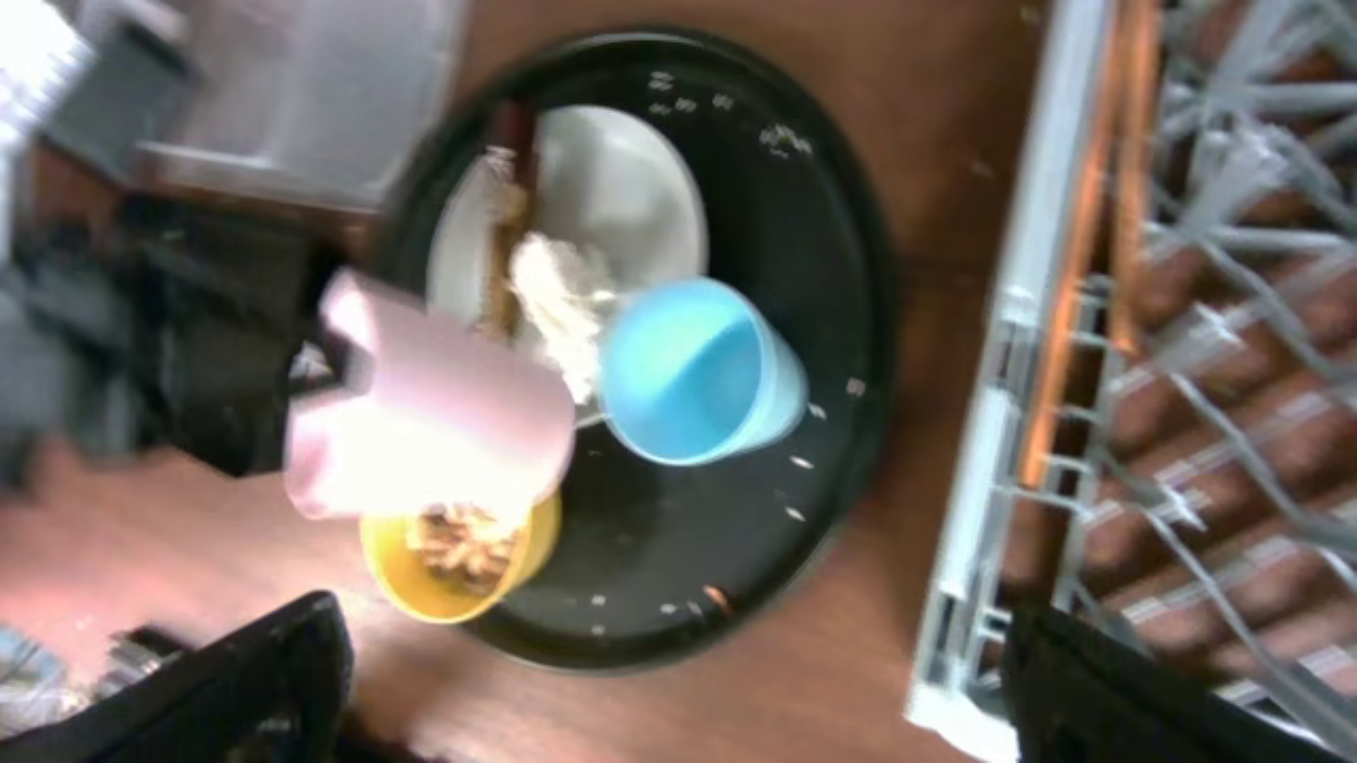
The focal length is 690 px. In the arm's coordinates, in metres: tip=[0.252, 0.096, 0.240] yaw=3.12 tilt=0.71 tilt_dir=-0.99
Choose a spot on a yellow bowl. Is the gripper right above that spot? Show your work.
Yellow bowl: at (431, 600)
Where the gripper would land: (911, 523)
Error right in the picture ≈ -0.253 m
Error up in the picture ≈ -0.050 m
Picture right, in the arm's axes = (cos(yaw), sin(yaw)) = (cos(3.12), sin(3.12)) = (-1.000, 0.022)
Picture up, in the arm's axes = (-sin(yaw), cos(yaw)) = (-0.022, -1.000)
Move = error right × picture right + error up × picture up = -0.253 × (-1.000, 0.022) + (-0.050) × (-0.022, -1.000) = (0.254, 0.044) m
Goal = tip + move = (0.252, 0.096) + (0.254, 0.044) = (0.506, 0.140) m
Length of the move = √(0.254² + 0.044²) = 0.258 m
Lined up (within 0.02 m)? 0.258 ≥ 0.02, so no
